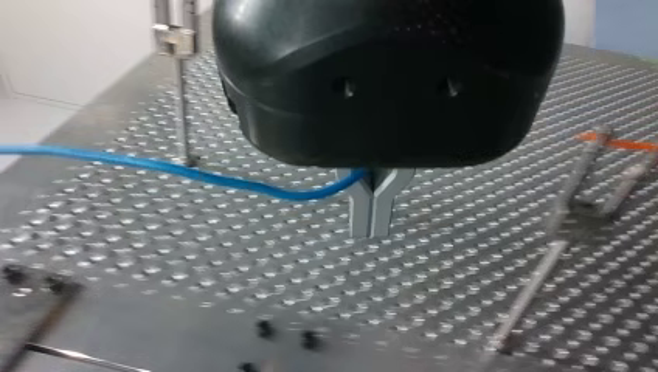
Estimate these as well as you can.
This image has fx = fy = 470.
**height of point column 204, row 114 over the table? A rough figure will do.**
0 cm

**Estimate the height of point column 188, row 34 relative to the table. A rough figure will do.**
12 cm

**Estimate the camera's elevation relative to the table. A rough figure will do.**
27 cm

